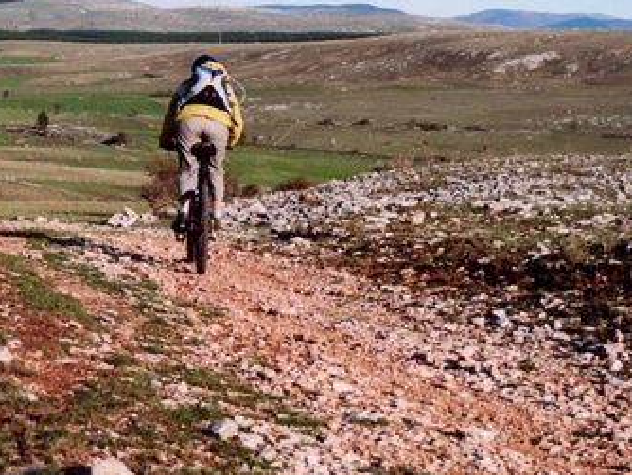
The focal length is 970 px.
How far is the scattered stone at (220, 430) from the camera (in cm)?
768.4
